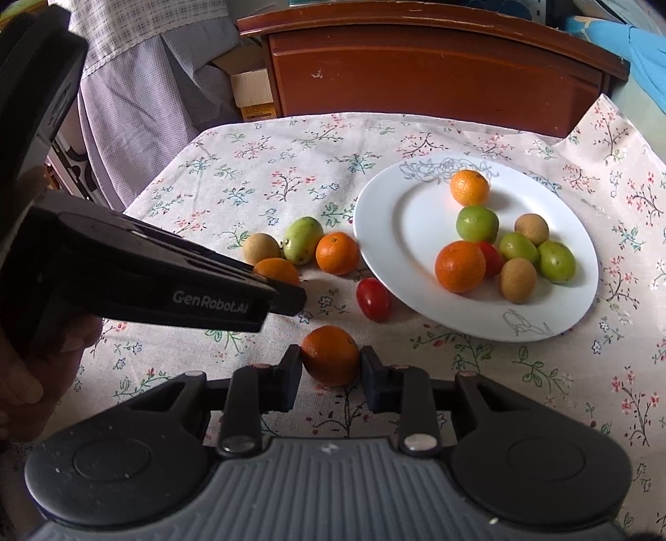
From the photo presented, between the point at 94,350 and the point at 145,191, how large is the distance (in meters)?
0.217

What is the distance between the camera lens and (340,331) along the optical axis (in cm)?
13.7

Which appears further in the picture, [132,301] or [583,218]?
[583,218]

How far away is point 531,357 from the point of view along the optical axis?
154mm

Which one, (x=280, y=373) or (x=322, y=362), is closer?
(x=280, y=373)

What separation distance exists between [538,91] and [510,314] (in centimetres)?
29.3

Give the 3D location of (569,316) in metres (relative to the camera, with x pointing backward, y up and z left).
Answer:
(-0.152, -0.023, -0.152)

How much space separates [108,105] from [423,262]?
63.2cm

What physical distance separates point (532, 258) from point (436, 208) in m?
0.090

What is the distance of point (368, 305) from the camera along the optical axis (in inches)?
7.00

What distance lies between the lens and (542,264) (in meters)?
0.175

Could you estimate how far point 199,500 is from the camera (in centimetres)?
3.9

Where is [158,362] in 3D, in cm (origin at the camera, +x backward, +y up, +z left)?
(-18.0, -5.5, 11.4)

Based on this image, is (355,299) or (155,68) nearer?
(355,299)

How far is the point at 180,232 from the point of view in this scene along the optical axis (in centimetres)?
26.6

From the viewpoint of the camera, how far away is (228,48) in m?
0.486

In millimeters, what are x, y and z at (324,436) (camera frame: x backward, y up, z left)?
(-144, -80, 2)

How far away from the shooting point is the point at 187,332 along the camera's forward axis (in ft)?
0.640

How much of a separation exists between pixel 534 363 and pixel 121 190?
72.5 centimetres

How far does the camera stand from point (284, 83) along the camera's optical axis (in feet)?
1.141

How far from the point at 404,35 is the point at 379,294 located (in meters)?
0.297

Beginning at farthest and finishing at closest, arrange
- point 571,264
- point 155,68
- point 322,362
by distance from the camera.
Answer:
point 155,68, point 571,264, point 322,362

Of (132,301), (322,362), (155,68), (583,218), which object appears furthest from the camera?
(155,68)
